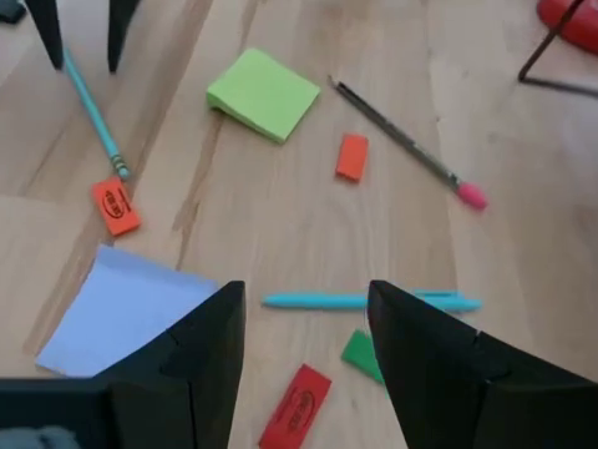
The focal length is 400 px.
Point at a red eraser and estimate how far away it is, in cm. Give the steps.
Location: (292, 418)
Edge pixels: (279, 404), (311, 420)
Apparent size = √((311 - 279)² + (420 - 404)²) = 36 px
True size ≈ 1.9 cm
Depth = focal length · true size / apparent size = 400 · 1.9 / 36 = 21.1 cm
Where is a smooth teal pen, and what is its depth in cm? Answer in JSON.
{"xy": [446, 299], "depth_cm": 26.6}
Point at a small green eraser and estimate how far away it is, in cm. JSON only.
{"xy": [358, 353], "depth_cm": 24.2}
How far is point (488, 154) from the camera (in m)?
0.349
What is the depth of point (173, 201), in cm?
29.0
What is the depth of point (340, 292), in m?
0.265
